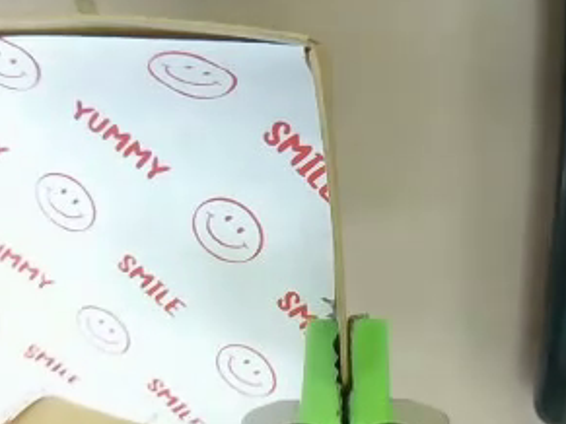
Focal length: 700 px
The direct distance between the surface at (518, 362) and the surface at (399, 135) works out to 16.0 cm.
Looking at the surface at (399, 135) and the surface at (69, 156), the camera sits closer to the surface at (69, 156).
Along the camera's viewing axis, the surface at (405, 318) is 38.5 cm out.
